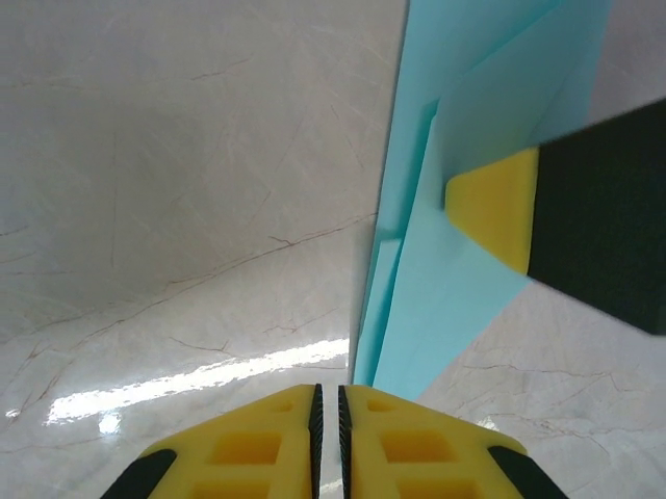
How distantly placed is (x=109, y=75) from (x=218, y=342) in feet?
0.261

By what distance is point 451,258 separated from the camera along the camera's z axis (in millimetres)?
156

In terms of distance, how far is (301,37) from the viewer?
4.60 inches

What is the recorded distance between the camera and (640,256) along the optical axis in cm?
8.9

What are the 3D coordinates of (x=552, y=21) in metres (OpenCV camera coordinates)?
(0.084, -0.086, 0.151)

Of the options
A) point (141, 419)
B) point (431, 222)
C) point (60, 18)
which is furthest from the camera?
point (431, 222)

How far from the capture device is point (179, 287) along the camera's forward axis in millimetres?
119

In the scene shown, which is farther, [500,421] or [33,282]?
[500,421]

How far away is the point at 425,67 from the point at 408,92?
10mm

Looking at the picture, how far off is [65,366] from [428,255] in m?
0.121

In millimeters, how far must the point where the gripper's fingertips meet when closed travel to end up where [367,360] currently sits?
60

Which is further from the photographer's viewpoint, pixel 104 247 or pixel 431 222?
pixel 431 222

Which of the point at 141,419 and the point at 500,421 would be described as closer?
the point at 141,419

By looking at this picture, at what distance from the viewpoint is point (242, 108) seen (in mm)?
115

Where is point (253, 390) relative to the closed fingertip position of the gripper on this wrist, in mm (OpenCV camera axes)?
(-25, 11, 43)

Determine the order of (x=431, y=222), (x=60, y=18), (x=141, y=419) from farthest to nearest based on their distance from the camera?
(x=431, y=222) → (x=141, y=419) → (x=60, y=18)

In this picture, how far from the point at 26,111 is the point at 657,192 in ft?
0.476

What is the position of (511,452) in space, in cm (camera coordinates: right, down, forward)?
(2.8, 3.0, 6.1)

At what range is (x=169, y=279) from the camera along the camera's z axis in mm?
117

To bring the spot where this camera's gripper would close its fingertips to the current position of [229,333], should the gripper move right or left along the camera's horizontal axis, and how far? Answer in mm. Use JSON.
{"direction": "left", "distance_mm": 31}

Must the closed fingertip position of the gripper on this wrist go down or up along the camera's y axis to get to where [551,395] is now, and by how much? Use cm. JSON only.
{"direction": "down", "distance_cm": 3.7}

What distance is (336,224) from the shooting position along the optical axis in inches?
5.28

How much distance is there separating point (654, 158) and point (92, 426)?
0.160m

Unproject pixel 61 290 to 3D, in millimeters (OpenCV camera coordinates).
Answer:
(-70, 10, 107)

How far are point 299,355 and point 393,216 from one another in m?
0.058

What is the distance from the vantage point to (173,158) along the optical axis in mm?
111

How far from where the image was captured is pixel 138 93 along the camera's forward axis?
0.104 meters
